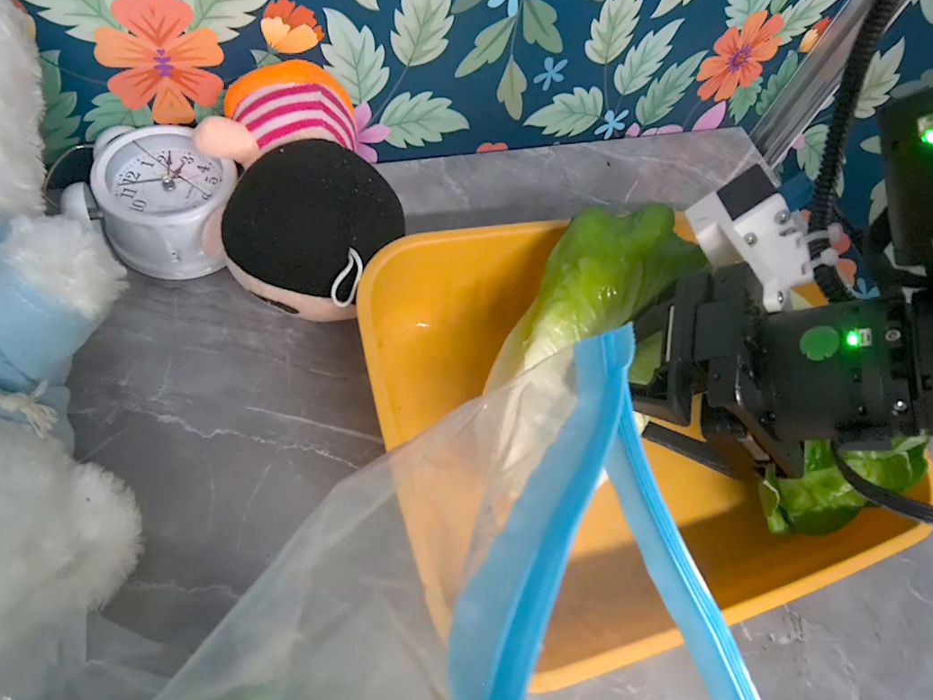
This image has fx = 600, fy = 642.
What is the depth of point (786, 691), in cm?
38.4
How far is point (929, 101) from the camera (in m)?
0.192
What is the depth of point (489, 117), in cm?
51.4
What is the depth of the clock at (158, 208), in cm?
35.8
